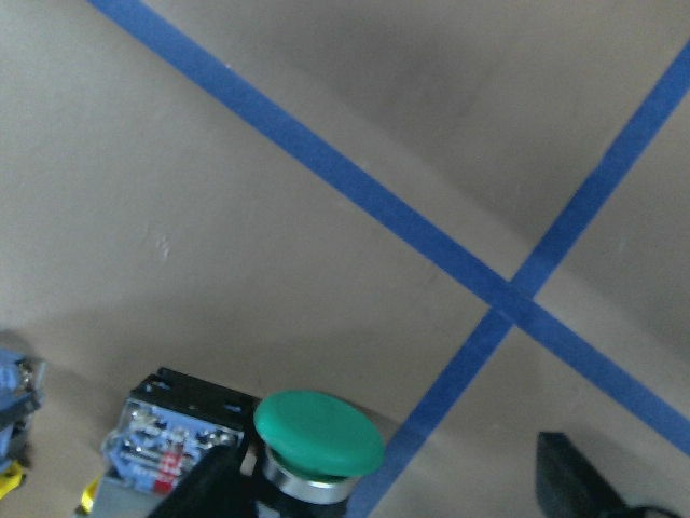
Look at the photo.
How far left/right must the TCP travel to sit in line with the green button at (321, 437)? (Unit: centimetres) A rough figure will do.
left 2 centimetres

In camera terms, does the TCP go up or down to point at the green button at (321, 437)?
up

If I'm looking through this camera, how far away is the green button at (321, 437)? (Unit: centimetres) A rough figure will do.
13 centimetres

